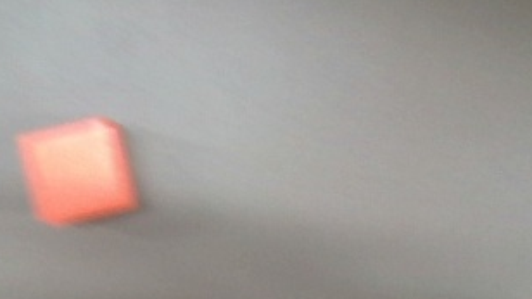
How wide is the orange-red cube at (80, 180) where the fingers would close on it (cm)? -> It measures about 5.6 centimeters.
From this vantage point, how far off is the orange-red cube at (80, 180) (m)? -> That's 0.371 meters.
